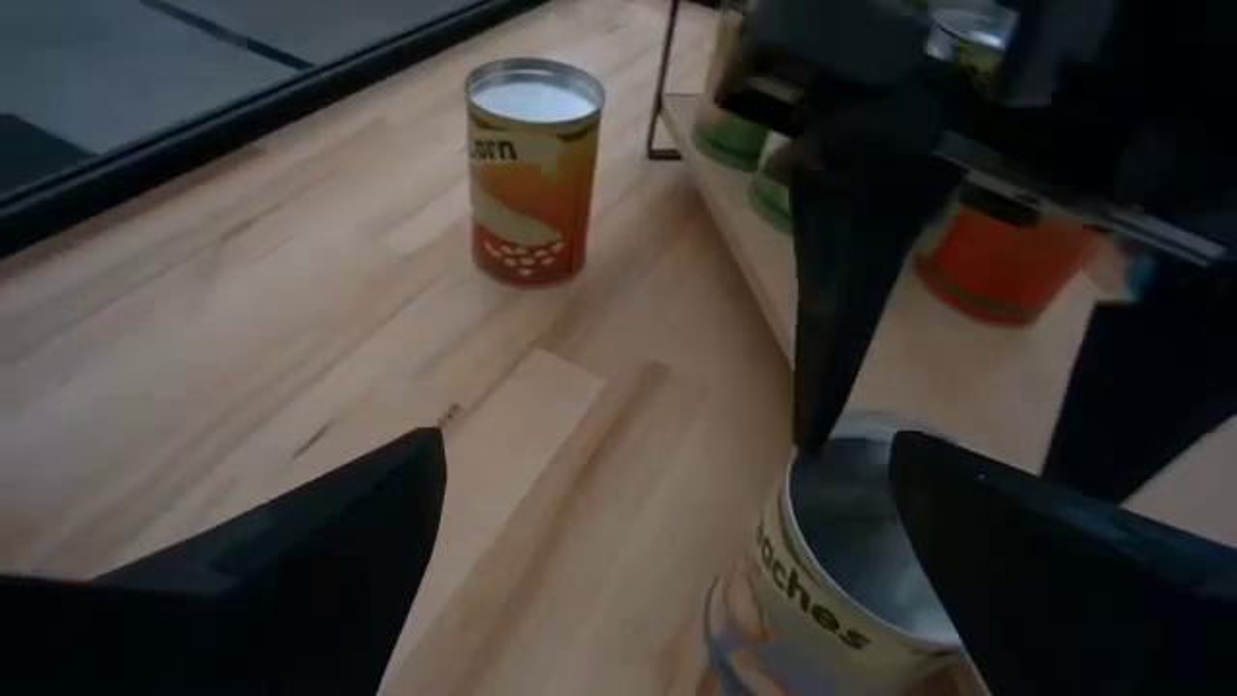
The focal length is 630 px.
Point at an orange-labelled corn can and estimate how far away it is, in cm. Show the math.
Position in the image: (534, 97)
Edge pixels: (535, 58), (535, 285)
Apparent size = 285 - 58 = 227 px
Actual size ~ 11.6 cm
Depth = focal length * actual size / apparent size = 630 * 11.6 / 227 = 32.2 cm
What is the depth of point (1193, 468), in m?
0.266
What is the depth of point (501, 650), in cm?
22.4
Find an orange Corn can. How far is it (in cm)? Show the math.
Position in the image: (1002, 263)
Edge pixels: (951, 225), (1060, 290)
Apparent size = sqrt((1060 - 951)**2 + (290 - 225)**2) = 127 px
Actual size ~ 6.1 cm
Depth = focal length * actual size / apparent size = 630 * 6.1 / 127 = 30.3 cm
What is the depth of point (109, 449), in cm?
25.2
